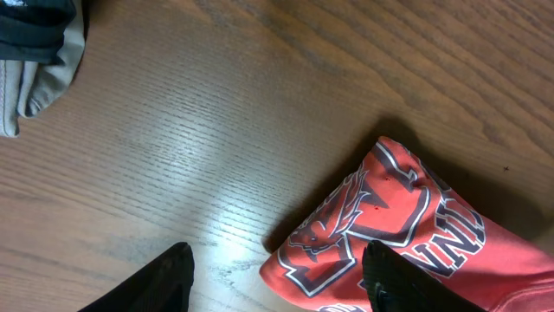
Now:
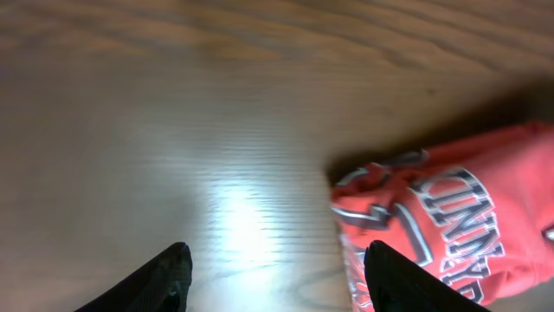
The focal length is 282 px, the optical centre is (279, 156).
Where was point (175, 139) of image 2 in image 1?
[293, 138]
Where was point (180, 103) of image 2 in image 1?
[311, 111]
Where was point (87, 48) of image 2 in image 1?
[262, 43]
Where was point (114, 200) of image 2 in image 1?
[220, 171]
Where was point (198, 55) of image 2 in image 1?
[344, 78]
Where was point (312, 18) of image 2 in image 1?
[443, 80]
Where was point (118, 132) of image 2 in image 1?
[252, 117]
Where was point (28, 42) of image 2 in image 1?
[221, 24]
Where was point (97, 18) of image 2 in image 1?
[282, 23]
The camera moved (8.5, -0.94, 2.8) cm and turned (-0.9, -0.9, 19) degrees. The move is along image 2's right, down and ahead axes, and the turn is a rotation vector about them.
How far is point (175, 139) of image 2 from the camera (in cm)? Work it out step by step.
Same point in image 1: (293, 138)
Lens distortion: small
With the camera's turn undone = (293, 138) rotated by (0.9, 0.9, -19) degrees = (290, 129)
Shift in x = 290 - 175 = 115 px
Pixels from centre = 290 - 279 = 11 px
Depth = (focal length · move right - pixels from centre · move ahead) / shift = (282 · 8.5 - 11 · 2.8) / 115 = (2397 - 30.8) / 115 = 2366.2 / 115 = 20.6 cm
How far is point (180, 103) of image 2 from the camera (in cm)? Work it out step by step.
Same point in image 1: (311, 111)
Lens distortion: small
With the camera's turn undone = (311, 111) rotated by (0.9, 0.9, -19) degrees = (298, 98)
Shift in x = 298 - 180 = 118 px
Pixels from centre = 298 - 279 = 19 px
Depth = (focal length · move right - pixels from centre · move ahead) / shift = (282 · 8.5 - 19 · 2.8) / 118 = (2397 - 53.2) / 118 = 2343.8 / 118 = 19.9 cm
